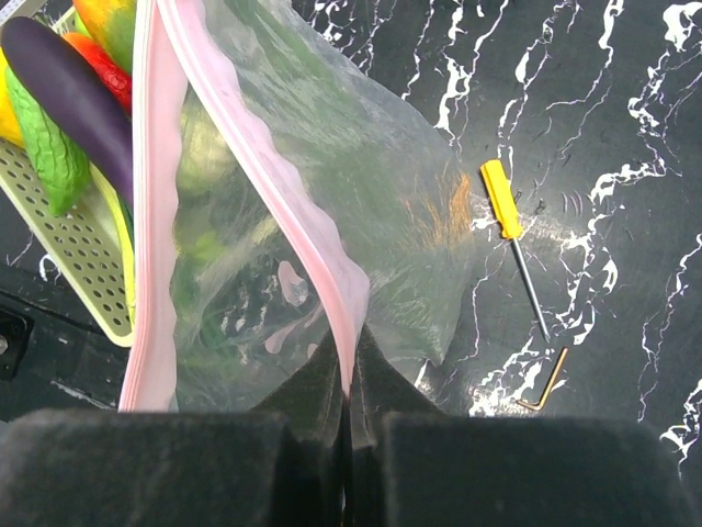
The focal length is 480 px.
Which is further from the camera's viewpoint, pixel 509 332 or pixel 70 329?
pixel 70 329

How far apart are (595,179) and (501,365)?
7.06 inches

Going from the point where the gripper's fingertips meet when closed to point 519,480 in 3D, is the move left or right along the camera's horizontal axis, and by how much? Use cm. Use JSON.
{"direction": "right", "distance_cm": 1.8}

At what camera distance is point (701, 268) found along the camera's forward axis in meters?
0.392

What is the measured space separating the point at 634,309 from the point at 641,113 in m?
0.166

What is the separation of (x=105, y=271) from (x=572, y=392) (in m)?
0.428

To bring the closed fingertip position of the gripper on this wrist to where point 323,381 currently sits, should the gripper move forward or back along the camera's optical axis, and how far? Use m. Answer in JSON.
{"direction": "back", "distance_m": 0.055}

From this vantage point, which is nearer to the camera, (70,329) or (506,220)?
(506,220)

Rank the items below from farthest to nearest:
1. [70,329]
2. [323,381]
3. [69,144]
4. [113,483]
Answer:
[70,329] > [69,144] > [323,381] > [113,483]

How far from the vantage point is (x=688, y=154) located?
1.294ft

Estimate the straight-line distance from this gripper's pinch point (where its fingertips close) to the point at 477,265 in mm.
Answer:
297

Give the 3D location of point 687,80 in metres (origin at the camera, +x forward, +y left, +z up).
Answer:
(0.395, -0.283, 0.154)

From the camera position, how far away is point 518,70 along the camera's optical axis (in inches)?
16.40

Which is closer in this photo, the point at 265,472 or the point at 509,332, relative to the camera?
the point at 265,472

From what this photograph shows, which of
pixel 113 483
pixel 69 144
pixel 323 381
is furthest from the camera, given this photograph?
pixel 69 144

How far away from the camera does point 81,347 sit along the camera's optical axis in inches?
19.05

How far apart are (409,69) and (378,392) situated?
0.398m

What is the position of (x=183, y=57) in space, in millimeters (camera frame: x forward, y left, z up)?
(96, 34, 42)

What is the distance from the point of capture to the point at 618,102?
0.403 metres

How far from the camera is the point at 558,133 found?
411 millimetres

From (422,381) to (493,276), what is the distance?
113mm

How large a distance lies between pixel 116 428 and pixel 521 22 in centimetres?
47.3

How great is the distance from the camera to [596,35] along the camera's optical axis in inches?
16.01

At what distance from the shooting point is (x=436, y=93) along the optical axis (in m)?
0.427

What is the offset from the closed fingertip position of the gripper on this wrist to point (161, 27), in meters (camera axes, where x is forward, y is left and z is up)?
(-0.051, 0.032, 0.068)

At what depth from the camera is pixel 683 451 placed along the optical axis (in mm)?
393

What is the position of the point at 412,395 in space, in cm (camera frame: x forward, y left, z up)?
(8.9, -1.2, -2.5)
